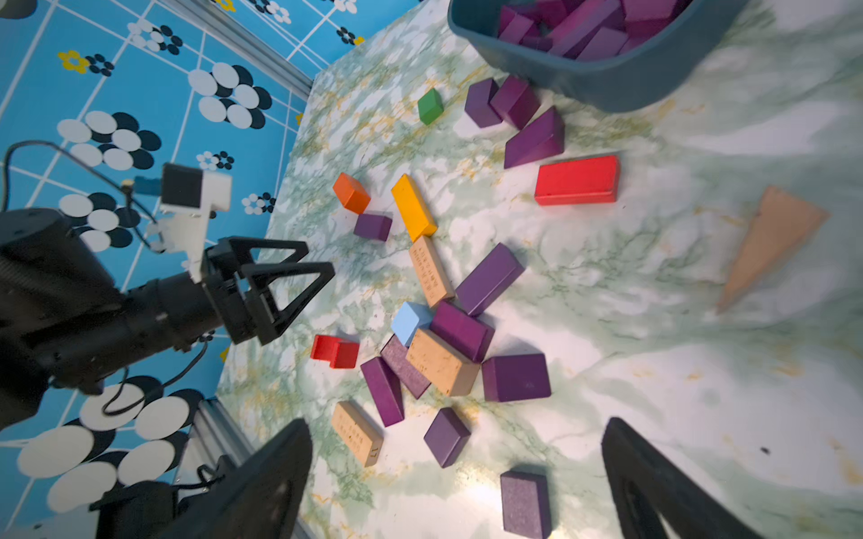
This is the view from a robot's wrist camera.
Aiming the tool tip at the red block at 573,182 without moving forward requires nine centimetres to the right and four centimetres up.
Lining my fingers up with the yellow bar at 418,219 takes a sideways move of four centimetres to the left.
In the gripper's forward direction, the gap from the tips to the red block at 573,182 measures seventeen centimetres.
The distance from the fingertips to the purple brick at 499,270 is seventeen centimetres.
